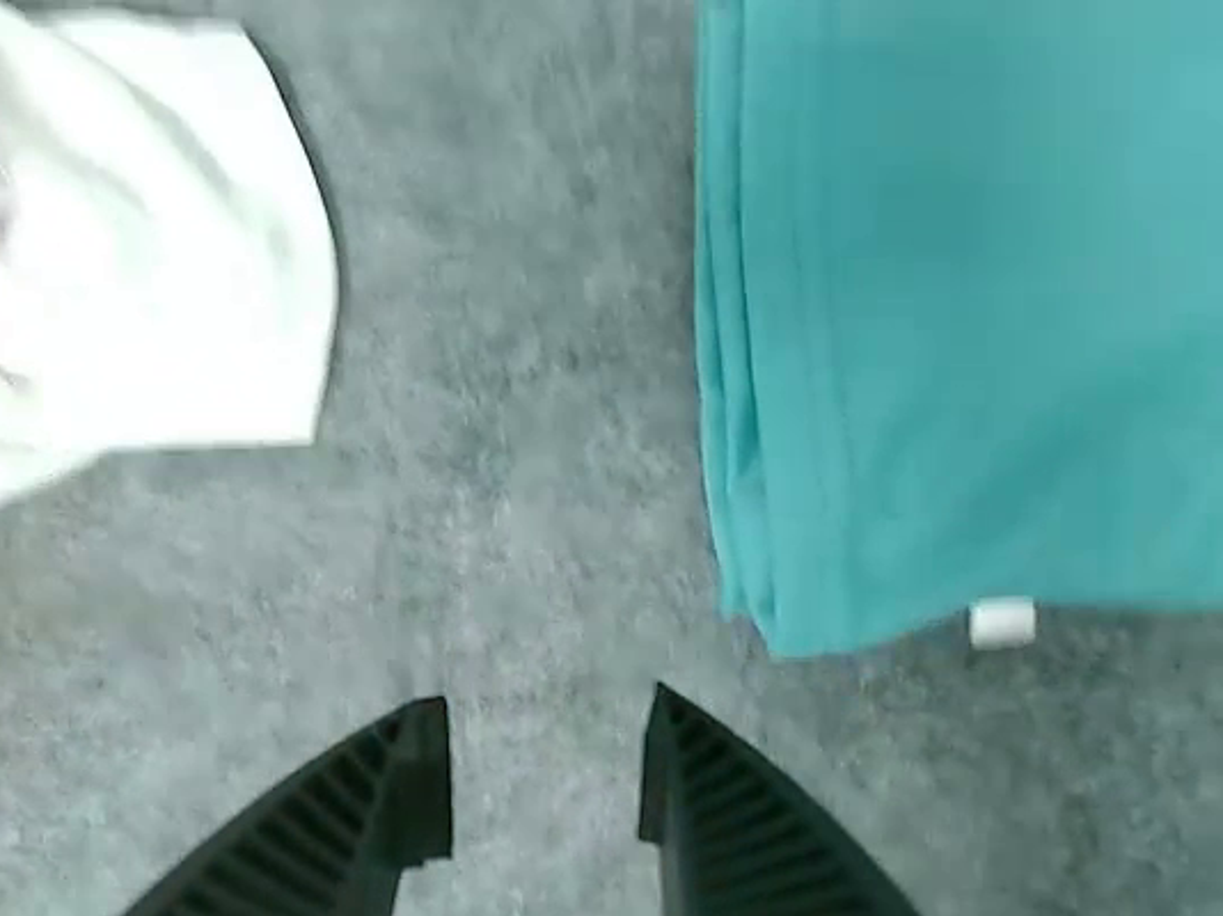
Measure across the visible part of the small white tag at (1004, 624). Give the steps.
Physical size ≈ 1.5 cm
Endpoints: (969, 624), (1036, 624)
Size in pixels = 1036 - 969 = 67 px
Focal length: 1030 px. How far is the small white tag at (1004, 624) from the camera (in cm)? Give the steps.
Depth = focal length · physical size / size in pixels = 1030 · 1.5 / 67 = 23.1 cm
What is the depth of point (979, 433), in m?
0.235
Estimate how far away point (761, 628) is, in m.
0.232
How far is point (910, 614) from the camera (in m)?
0.234
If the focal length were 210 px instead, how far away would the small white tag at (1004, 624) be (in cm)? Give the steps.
Depth = focal length · physical size / size in pixels = 210 · 1.5 / 67 = 4.7 cm
